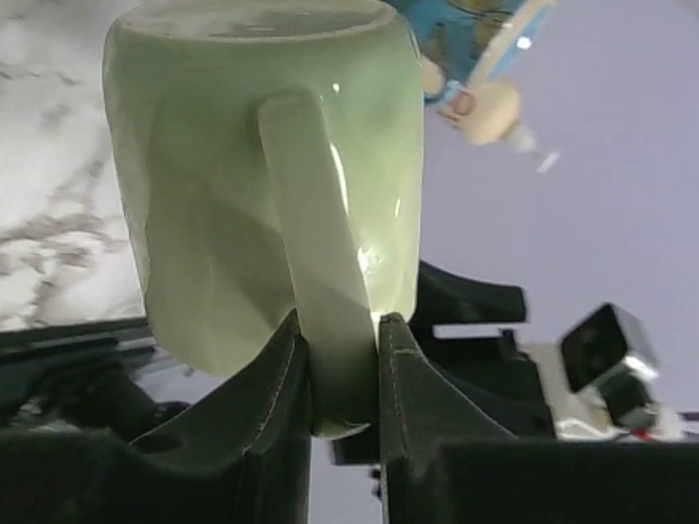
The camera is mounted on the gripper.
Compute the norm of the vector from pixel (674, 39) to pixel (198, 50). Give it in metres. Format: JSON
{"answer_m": 0.875}
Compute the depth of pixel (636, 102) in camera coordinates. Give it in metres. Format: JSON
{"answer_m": 0.822}
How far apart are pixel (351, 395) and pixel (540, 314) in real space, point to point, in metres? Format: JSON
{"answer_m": 0.756}
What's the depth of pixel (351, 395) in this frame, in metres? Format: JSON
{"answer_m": 0.122}
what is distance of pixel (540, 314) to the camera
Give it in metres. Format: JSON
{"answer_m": 0.832}
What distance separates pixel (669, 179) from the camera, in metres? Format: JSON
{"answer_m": 0.815}
